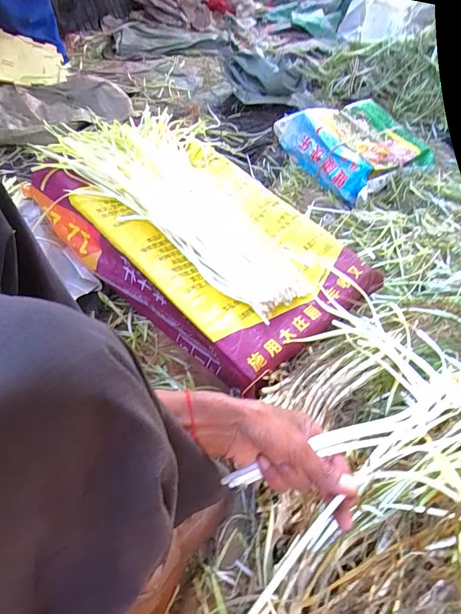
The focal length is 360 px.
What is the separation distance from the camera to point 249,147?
3.801 feet

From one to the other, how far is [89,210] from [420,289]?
0.722m

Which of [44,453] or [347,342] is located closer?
[44,453]

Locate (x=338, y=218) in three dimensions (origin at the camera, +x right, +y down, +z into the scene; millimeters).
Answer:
(292, -238, 984)

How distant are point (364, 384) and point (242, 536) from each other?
0.290m

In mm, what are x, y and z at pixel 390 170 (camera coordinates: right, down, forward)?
(463, -394, 1052)

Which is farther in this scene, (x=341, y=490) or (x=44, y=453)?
(x=341, y=490)

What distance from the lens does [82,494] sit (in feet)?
0.540

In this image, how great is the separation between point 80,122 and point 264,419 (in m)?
1.133

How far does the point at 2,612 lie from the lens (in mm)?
146

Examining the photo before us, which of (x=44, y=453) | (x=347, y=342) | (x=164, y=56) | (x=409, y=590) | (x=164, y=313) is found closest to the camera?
(x=44, y=453)

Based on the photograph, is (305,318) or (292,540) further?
(305,318)

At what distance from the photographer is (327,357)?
0.601 meters

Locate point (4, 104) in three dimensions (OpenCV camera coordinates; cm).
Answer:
(-72.5, -65.2, 117.2)

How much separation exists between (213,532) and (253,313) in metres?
0.335

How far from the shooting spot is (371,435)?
357 mm

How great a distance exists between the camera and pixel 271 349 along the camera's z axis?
0.565 metres

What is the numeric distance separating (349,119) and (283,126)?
21.3cm

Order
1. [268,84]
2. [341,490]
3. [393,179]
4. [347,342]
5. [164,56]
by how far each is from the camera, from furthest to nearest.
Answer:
[164,56] → [268,84] → [393,179] → [347,342] → [341,490]

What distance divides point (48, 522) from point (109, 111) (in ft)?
4.213

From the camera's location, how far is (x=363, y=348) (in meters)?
0.576

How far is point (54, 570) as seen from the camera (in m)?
0.177

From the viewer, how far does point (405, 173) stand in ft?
3.555
